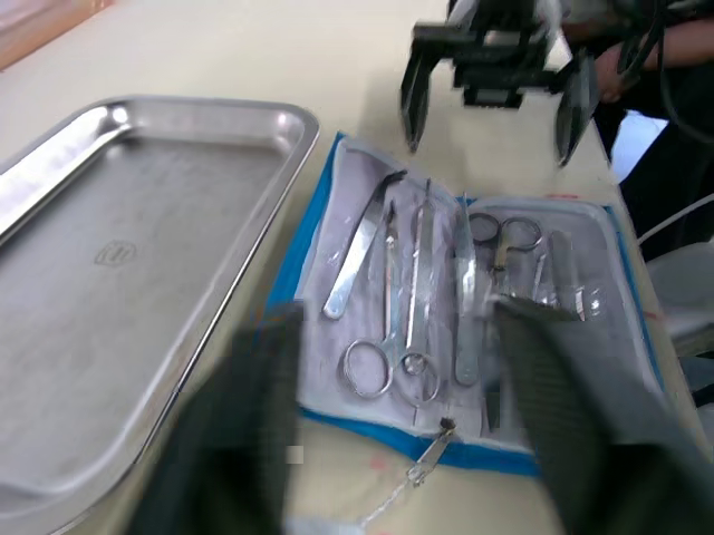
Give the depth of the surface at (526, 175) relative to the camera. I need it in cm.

29.3 centimeters.

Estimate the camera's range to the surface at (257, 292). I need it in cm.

23.3 centimeters.

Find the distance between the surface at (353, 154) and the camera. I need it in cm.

23.7 centimeters.

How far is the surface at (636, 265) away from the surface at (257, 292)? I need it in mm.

204 millimeters.

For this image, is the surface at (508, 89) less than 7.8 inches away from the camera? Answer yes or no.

No.

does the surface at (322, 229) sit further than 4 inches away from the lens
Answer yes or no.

Yes.

